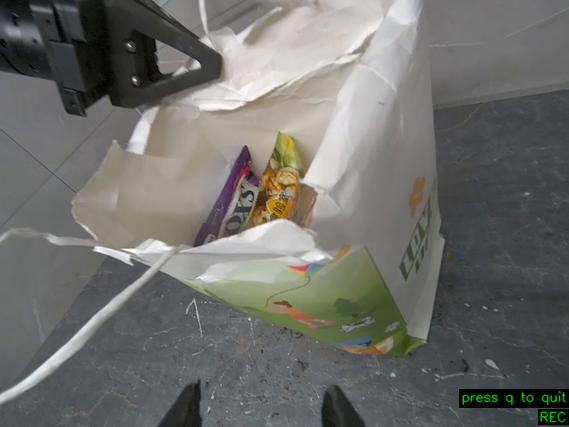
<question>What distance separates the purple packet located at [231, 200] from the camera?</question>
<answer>around 27.9 cm</answer>
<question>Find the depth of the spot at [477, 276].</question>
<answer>around 29.4 cm</answer>
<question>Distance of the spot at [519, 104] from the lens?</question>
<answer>around 40.7 cm</answer>
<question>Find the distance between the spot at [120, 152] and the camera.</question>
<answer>around 21.2 cm</answer>
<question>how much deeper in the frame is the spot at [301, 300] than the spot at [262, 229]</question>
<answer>around 4.3 cm</answer>
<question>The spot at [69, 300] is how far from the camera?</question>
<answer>around 65.2 cm</answer>
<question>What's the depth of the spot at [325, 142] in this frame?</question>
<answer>around 11.7 cm</answer>
